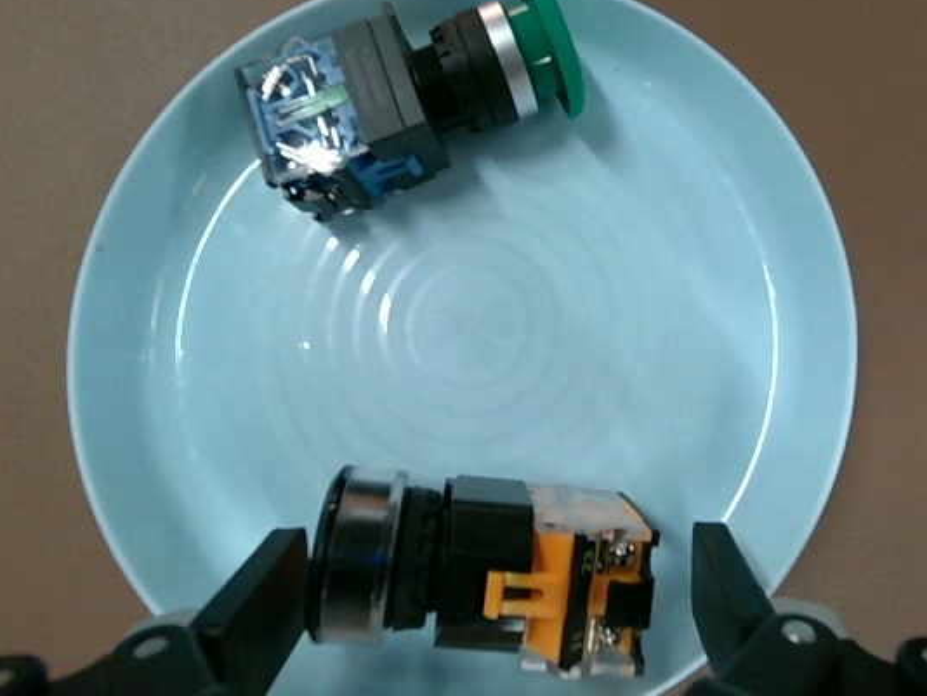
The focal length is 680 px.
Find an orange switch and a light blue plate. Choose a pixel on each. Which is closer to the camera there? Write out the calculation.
Orange switch: pixel (495, 580), depth ≈ 12.5 cm
Light blue plate: pixel (506, 332), depth ≈ 17.3 cm
Comparison: 12.5 < 17.3
Closer to the camera: orange switch
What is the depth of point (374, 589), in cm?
12.5
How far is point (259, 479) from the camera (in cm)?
16.6
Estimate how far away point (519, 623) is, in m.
0.13
